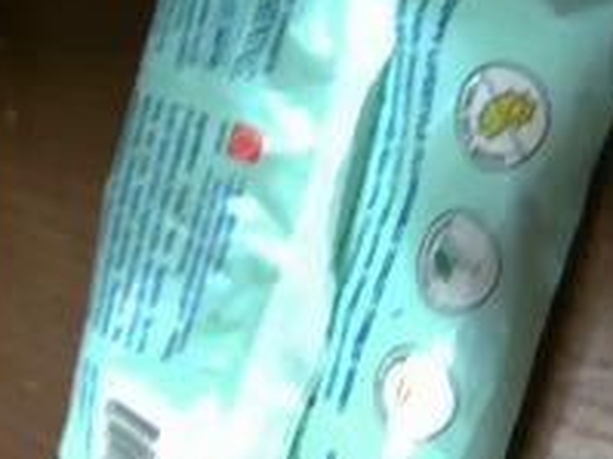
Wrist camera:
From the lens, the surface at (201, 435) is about 15.0 centimeters away.
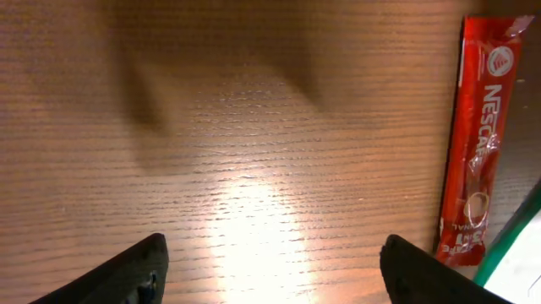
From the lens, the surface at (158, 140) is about 13.4 centimeters away.
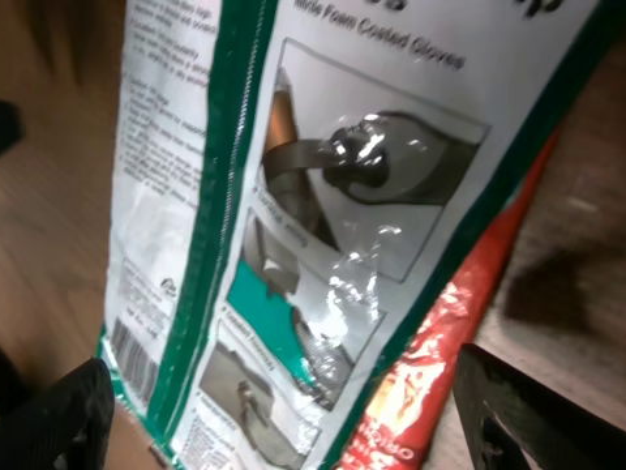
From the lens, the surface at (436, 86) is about 8.1 centimeters away.
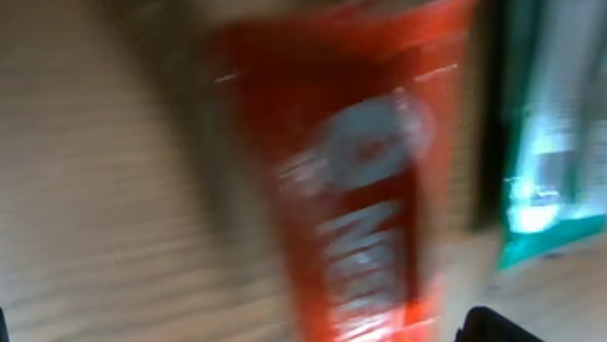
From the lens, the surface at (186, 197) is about 19.5 centimeters away.
